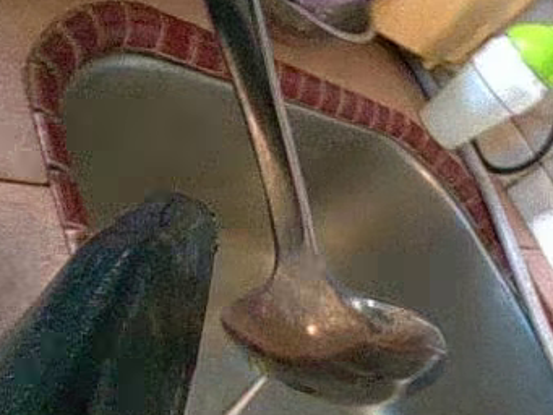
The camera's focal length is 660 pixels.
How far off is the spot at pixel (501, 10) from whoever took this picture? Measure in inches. 18.3
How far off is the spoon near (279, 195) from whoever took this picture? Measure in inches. 4.4
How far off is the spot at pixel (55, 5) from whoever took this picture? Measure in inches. 8.8
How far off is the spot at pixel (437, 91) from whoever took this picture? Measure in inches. 19.5
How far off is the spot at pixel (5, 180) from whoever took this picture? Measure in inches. 6.6
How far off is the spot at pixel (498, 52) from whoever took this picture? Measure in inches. 16.1
